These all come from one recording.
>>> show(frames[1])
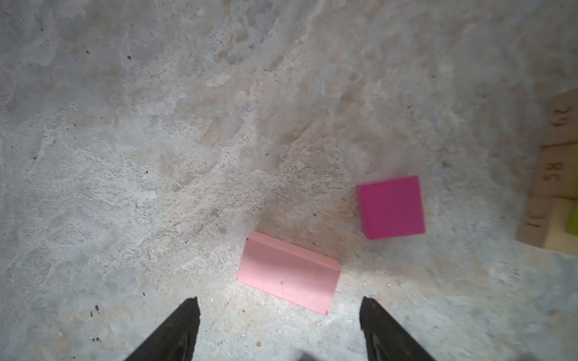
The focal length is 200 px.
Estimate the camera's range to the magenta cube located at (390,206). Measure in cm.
approximately 11.1cm
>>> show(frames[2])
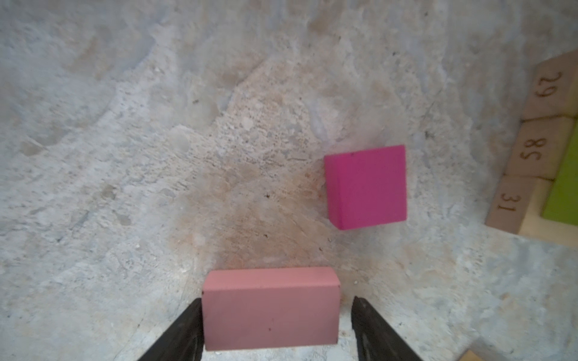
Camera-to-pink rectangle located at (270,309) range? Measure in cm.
approximately 8.7cm
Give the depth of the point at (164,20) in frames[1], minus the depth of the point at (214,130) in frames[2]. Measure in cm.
5.4cm
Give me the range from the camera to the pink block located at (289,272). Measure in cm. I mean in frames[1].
approximately 12.5cm
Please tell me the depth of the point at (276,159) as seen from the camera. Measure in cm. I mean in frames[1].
approximately 13.6cm
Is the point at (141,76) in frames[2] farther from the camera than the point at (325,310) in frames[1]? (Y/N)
N
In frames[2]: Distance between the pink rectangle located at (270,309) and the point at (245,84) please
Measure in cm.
approximately 9.1cm
